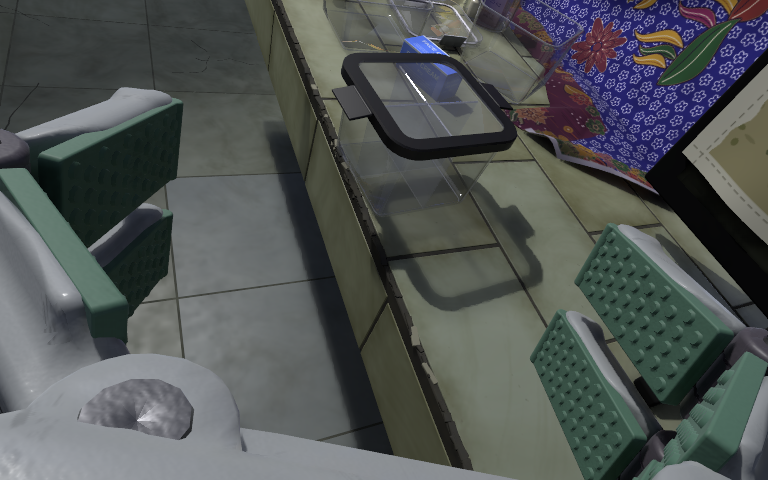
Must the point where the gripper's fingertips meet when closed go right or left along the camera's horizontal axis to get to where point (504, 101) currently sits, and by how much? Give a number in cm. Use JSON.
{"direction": "right", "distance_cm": 12.5}

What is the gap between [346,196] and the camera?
1.637ft

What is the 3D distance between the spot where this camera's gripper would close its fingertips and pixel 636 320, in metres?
0.065

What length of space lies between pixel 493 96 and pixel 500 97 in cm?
1.1

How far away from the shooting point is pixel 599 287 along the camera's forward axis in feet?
0.402

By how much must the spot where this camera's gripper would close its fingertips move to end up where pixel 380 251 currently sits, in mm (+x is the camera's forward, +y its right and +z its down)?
(310, -3, 9)

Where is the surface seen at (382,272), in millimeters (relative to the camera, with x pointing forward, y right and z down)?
(435, -1, 30)

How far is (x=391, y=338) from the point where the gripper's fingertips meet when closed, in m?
0.312

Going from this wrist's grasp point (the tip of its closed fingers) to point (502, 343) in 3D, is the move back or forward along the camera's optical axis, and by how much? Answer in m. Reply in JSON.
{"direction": "forward", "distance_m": 0.284}

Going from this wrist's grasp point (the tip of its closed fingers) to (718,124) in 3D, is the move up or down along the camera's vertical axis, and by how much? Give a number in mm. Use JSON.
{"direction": "up", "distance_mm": 119}

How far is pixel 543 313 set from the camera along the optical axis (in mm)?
449

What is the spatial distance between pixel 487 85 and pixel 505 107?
0.120ft

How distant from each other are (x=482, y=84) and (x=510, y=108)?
0.130 feet

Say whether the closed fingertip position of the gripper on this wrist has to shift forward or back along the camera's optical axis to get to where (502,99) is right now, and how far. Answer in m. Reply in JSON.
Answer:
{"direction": "forward", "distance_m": 0.351}

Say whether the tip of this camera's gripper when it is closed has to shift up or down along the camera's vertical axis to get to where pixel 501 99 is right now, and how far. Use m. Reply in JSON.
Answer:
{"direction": "up", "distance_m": 0.147}

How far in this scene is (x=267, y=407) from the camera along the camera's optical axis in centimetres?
100.2

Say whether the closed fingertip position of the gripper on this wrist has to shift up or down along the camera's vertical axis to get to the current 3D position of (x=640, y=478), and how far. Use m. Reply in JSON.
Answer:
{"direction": "down", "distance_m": 0.044}

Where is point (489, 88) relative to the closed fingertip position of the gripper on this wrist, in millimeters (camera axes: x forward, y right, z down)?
(356, 111, -161)

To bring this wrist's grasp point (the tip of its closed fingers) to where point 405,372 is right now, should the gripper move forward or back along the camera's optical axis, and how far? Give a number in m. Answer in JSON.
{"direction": "forward", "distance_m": 0.279}

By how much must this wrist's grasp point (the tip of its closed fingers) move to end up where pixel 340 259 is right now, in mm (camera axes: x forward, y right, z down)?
(408, -50, 21)
